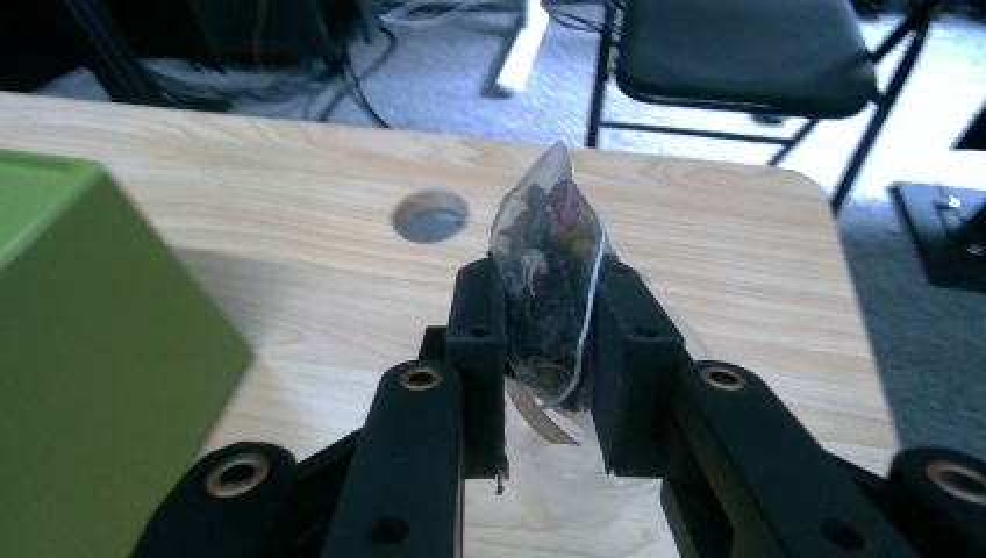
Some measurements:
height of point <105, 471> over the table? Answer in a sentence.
Point <105, 471> is 4.7 centimeters above the table.
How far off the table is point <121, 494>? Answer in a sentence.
Point <121, 494> is 3.3 centimeters above the table.
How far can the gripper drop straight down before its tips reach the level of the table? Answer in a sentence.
To bring its tips level with the table, the hand must descend 13.9 centimeters.
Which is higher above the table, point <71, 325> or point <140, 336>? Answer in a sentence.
Of point <71, 325> and point <140, 336>, point <71, 325> is higher.
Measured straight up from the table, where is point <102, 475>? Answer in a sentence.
Point <102, 475> is 4.8 centimeters above the table.
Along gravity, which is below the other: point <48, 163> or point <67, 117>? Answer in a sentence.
The one that's lower is point <67, 117>.
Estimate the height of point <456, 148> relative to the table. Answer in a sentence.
Measured up from the table, point <456, 148> is at 0.0 centimeters.
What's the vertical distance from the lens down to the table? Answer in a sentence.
The camera is 23.2 centimeters above the table.
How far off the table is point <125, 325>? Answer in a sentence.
Measured up from the table, point <125, 325> is at 8.1 centimeters.
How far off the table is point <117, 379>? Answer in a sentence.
Relative to the table, the height of point <117, 379> is 6.9 centimeters.
